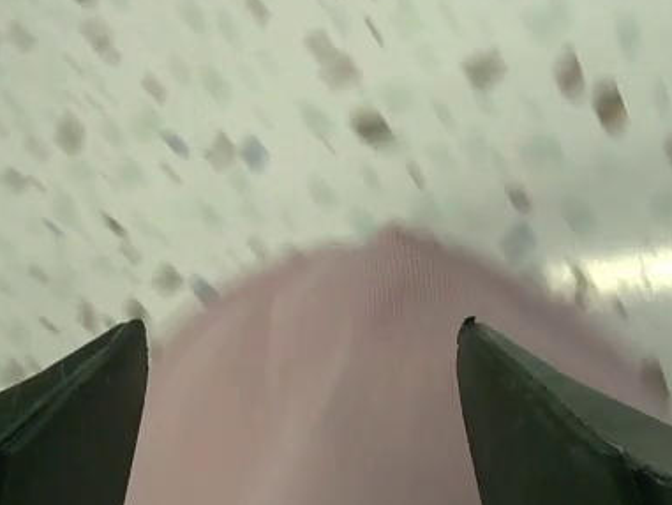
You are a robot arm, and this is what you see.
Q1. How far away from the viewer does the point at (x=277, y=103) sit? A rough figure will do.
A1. 38 cm

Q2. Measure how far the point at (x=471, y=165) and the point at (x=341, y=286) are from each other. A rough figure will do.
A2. 9 cm

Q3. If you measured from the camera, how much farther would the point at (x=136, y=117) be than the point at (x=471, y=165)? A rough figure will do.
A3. 10 cm

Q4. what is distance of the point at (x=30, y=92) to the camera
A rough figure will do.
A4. 48 cm

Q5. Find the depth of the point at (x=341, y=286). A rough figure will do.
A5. 35 cm

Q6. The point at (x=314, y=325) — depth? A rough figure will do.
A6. 35 cm

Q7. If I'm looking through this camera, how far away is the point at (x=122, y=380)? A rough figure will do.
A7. 12 cm

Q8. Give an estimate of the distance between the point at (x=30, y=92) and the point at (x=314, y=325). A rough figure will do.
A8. 28 cm

